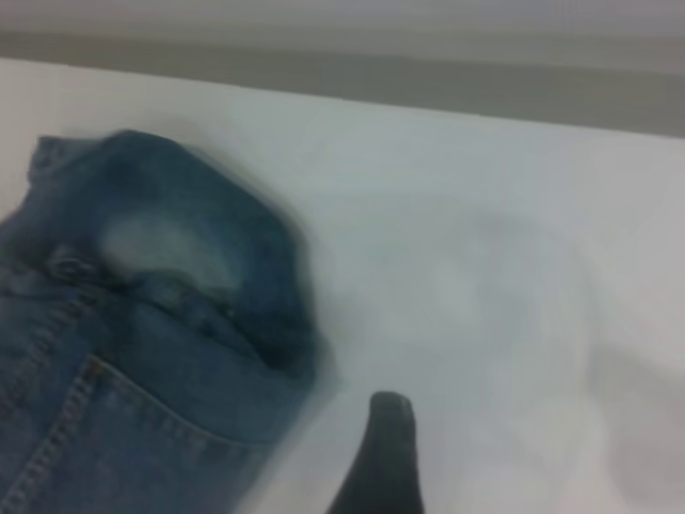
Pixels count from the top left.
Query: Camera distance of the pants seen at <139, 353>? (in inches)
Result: 15.1 inches, roughly.
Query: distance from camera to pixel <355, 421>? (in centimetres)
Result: 35.6 centimetres or so.
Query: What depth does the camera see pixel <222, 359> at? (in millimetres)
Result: Its depth is about 374 millimetres.
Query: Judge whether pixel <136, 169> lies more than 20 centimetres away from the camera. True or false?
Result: true
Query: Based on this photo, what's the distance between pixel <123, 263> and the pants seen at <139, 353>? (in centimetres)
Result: approx 7.6 centimetres
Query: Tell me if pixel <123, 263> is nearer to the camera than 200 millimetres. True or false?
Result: false
